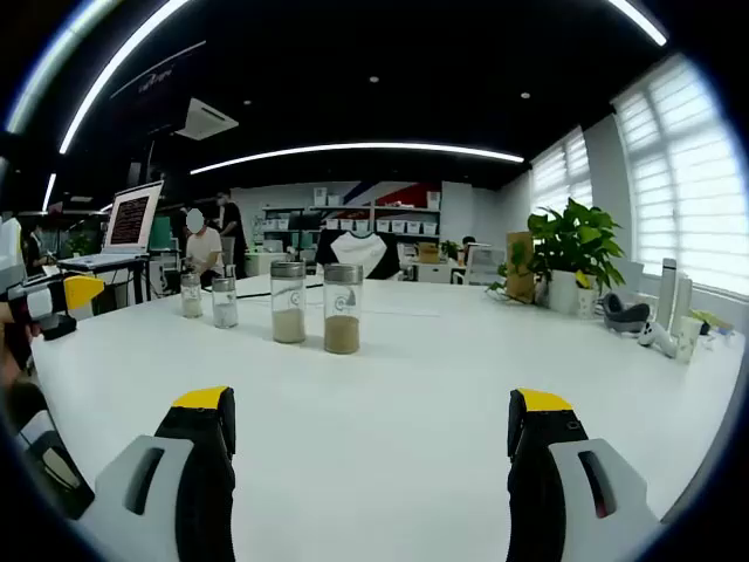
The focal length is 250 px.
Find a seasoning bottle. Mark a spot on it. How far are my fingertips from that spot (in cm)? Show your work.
Where the fingertips would meet: at (392, 381), depth ≈ 12.8 cm
Seasoning bottle: at (344, 278), depth ≈ 31.6 cm
Ahead = object depth - fingertip depth = 31.6 - 12.8 = 18.8 cm
Right of the fingertips ≈ -4.7 cm
Down from the fingertips ≈ -5.9 cm
Total distance = √(ahead² + right² + down²) = √(18.8² + (-4.7)² + (-5.9)²) = 20.3 cm
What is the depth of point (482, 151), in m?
3.061
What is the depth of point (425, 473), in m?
0.127
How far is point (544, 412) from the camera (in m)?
0.066
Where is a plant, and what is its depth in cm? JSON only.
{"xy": [574, 242], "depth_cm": 51.3}
